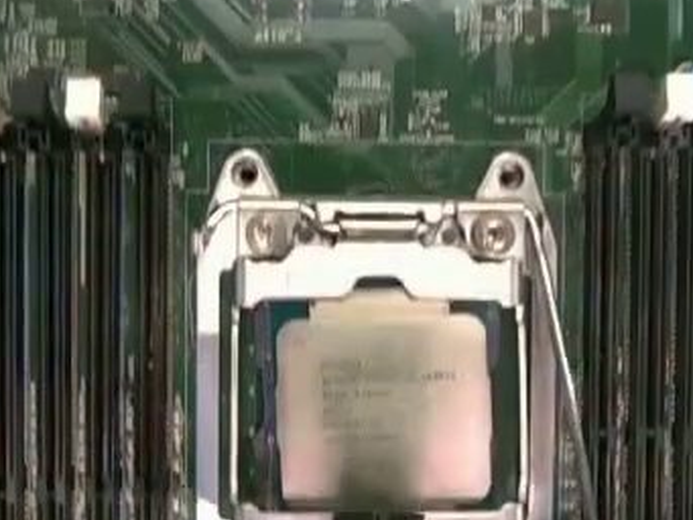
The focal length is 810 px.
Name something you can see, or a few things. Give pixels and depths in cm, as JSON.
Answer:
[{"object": "locking lever", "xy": [568, 388], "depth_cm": 17.2}, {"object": "motherboard", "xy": [360, 7], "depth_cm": 16.9}, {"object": "cpu cover", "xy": [379, 230], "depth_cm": 16.5}]

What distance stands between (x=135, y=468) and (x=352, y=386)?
0.049 meters

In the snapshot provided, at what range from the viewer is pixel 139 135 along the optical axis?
15.4 cm

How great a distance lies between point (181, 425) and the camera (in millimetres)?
170

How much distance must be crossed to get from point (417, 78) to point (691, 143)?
5.8cm

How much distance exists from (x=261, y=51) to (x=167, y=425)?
0.081 m

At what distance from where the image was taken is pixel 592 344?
0.562ft

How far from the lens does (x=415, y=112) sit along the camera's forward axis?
0.558 feet

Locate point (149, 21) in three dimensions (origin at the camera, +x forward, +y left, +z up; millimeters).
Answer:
(167, 41, 50)

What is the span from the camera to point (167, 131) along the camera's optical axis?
16.8 centimetres

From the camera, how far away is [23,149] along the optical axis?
0.518 feet

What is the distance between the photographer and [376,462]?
0.548 ft

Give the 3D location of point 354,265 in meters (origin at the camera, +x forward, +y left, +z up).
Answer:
(0.165, -0.002, -0.001)

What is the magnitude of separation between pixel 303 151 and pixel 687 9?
0.287ft

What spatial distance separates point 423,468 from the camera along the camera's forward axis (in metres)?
0.167
